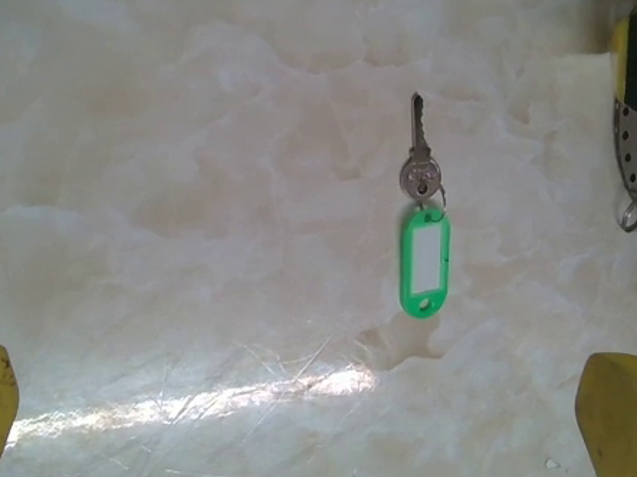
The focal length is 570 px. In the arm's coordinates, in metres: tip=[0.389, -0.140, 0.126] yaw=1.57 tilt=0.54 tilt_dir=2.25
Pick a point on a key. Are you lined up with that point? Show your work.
Key: at (422, 177)
Going straight down, the gripper lands at: (160, 232)
Gap right in the picture ~ 0.105 m
Gap up in the picture ~ 0.014 m
Picture right, in the arm's axes = (cos(yaw), sin(yaw)) = (cos(1.57), sin(1.57)) = (0.001, 1.000)
Picture up, in the arm's axes = (-sin(yaw), cos(yaw)) = (-1.000, 0.001)
Move = gap right * picture right + gap up * picture up = 0.105 * (0.001, 1.000) + 0.014 * (-1.000, 0.001) = (-0.014, 0.105) m
Goal = tip + move = (0.389, -0.140) + (-0.014, 0.105) = (0.375, -0.035) m
Distance to move = sqrt((-0.014)**2 + 0.105**2) = 0.106 m
Lined up (within 0.02 m)? 0.106 >= 0.02, so no
